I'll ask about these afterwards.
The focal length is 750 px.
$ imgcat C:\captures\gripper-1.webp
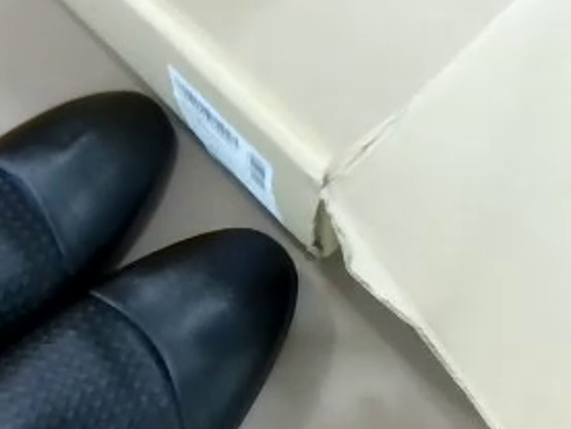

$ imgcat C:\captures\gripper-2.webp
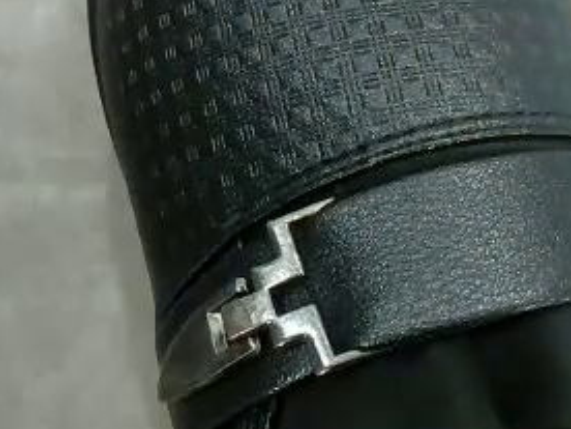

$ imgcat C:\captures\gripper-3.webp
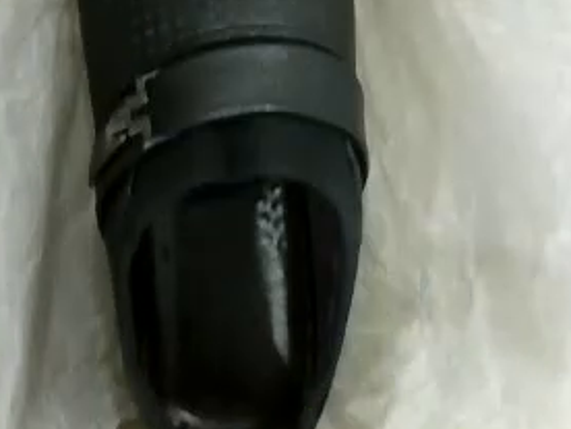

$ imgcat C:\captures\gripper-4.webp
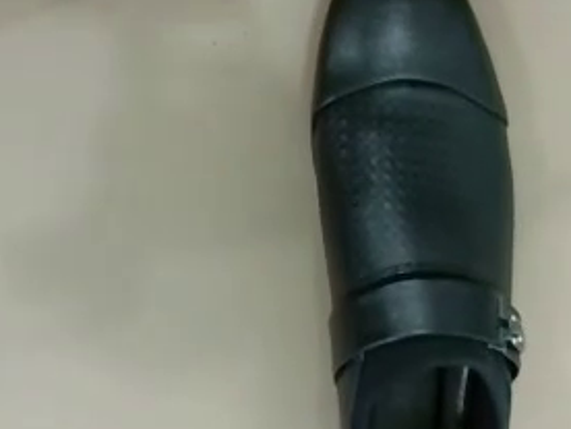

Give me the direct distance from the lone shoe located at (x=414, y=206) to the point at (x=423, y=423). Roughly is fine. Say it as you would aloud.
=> three inches
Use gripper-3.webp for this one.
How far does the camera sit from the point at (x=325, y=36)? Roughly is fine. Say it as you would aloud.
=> eight inches
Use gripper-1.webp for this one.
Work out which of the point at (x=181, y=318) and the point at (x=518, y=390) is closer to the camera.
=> the point at (x=518, y=390)
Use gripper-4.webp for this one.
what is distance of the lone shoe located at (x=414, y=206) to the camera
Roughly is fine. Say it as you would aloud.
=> twelve inches
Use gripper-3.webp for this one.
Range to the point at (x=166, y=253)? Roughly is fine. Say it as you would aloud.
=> eight inches
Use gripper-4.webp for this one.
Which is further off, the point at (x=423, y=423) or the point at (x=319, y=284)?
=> the point at (x=319, y=284)
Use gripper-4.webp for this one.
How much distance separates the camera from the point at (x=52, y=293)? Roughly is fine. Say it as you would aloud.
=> fourteen inches
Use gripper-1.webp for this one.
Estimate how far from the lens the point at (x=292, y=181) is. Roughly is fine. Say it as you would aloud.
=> nine inches
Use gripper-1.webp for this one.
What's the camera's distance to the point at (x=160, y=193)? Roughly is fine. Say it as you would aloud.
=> thirteen inches
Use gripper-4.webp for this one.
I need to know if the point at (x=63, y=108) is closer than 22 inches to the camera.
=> yes
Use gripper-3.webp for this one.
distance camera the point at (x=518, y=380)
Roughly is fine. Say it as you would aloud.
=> nine inches
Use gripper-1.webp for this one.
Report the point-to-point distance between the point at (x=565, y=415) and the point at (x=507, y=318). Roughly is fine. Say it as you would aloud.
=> two inches
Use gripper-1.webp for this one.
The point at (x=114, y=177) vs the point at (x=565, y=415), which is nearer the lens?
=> the point at (x=565, y=415)
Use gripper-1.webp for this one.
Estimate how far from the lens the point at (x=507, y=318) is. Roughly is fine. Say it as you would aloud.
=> nine inches
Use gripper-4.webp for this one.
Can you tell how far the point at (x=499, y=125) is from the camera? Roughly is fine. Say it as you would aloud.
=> twelve inches
